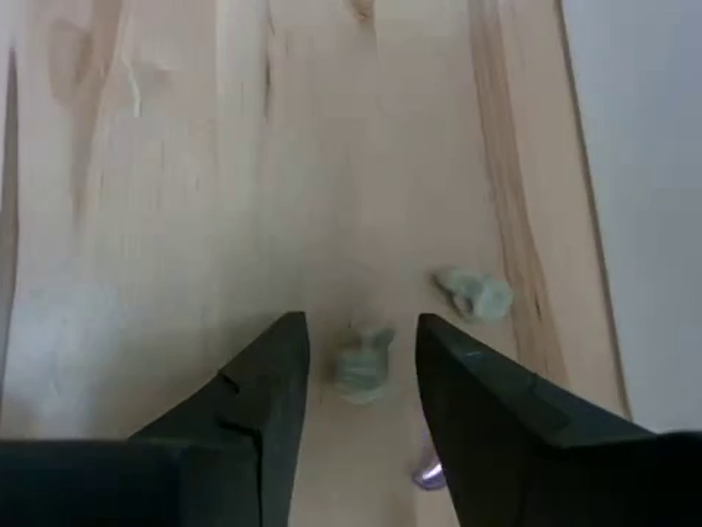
the pale greyish trinket at (363, 363) compared to the point at (660, 135), nearer: the pale greyish trinket at (363, 363)
range the pale greyish trinket at (363, 363) to the point at (38, 182): 0.075 m
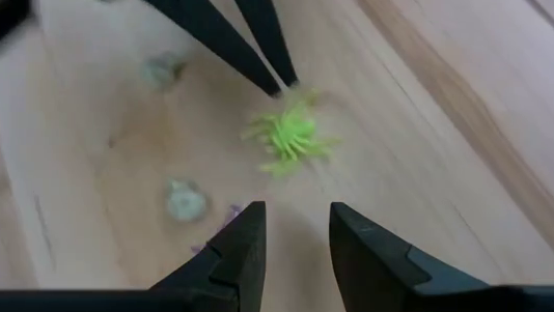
range the lime-green spider trinket at (291, 135) to the point at (536, 226): 0.082 m
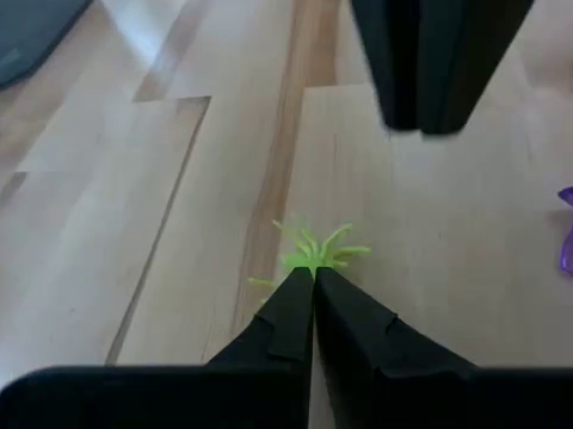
range the lime spider at (314, 250) to the point at (159, 150): 0.085 m
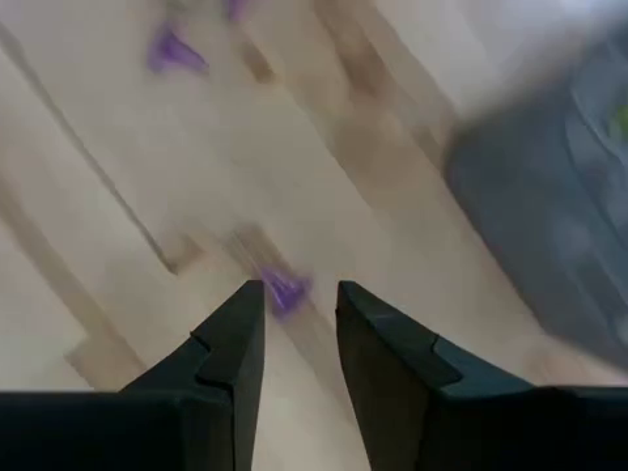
range the point at (523, 306) to the purple trinket at (284, 291): 0.113 m
